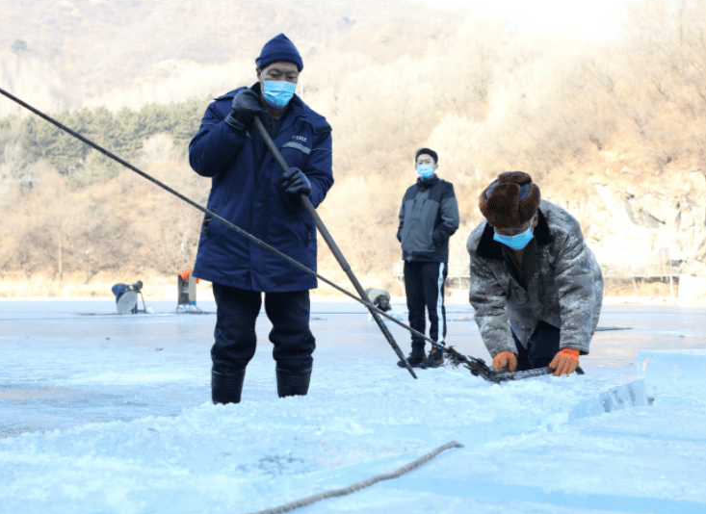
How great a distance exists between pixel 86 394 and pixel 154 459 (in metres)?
2.77

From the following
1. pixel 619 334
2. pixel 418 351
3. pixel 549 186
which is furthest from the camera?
pixel 549 186

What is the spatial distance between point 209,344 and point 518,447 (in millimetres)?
6037

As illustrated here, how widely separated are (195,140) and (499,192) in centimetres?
124

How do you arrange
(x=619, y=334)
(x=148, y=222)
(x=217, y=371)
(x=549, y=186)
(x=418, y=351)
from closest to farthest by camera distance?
(x=217, y=371) → (x=418, y=351) → (x=619, y=334) → (x=549, y=186) → (x=148, y=222)

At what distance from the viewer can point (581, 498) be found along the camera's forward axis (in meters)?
1.75

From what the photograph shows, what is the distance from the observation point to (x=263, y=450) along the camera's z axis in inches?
81.4

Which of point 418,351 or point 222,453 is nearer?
point 222,453

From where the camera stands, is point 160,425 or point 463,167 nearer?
point 160,425

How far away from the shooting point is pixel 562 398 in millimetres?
2992

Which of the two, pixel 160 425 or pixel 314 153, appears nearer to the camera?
pixel 160 425

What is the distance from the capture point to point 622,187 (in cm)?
3034

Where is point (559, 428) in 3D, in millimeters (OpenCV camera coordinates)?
(687, 573, 2665)

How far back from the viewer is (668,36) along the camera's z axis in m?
33.5

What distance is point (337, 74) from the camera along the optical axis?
79559 mm

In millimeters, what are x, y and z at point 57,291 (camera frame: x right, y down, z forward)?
(-12497, 1444, 33541)

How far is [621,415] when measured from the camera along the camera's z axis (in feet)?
10.3

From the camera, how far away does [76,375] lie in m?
5.36

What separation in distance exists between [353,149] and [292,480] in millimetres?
52270

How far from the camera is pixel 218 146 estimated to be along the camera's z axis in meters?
3.02

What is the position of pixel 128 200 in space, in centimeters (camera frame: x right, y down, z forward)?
(-1698, -426, 6008)

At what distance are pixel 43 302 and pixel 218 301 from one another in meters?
21.7

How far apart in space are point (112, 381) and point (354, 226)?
38.2 metres
